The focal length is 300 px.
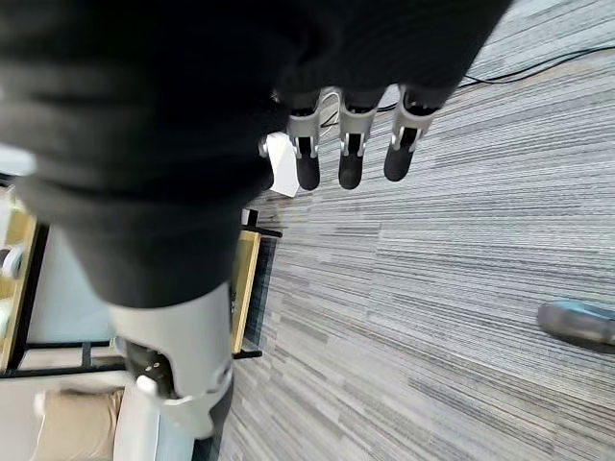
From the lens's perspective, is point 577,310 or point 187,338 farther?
point 577,310

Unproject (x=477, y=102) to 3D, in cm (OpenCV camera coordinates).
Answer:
(41.8, -32.1, 68.5)

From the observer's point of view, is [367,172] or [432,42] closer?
[432,42]

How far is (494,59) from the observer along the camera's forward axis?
0.669 m

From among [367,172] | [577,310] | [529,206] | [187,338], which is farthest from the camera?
[367,172]

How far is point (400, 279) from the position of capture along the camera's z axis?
77.2cm

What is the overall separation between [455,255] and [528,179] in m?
0.200

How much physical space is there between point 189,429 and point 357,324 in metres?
0.822

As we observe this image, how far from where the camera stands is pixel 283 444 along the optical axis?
3.289ft

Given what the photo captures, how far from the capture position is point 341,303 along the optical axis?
2.988 ft

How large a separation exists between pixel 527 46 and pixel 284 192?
80.5 cm

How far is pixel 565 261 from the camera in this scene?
1.697ft

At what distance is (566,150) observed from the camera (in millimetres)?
542

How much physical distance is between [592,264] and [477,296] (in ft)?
0.620

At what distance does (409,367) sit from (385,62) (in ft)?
2.513

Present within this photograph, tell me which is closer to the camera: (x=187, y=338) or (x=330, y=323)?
(x=187, y=338)

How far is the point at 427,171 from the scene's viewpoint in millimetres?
761

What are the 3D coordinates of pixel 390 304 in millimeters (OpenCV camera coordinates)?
(253, 159, 781)

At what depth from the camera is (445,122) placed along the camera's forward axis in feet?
2.431

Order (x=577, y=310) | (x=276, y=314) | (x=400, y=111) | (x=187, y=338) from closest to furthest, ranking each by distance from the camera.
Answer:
(x=187, y=338), (x=400, y=111), (x=577, y=310), (x=276, y=314)

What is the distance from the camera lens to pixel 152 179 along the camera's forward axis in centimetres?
4.8

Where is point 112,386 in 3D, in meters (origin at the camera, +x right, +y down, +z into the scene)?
(-0.874, 0.694, 1.458)

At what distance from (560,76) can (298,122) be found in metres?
0.714
